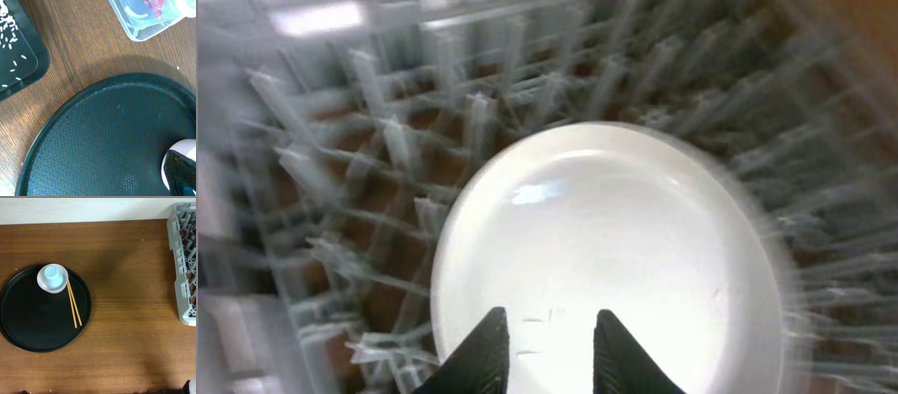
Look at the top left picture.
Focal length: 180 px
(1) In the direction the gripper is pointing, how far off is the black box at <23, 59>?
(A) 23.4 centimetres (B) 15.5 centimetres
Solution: (B)
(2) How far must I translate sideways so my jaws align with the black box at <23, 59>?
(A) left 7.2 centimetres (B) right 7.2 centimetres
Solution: (A)
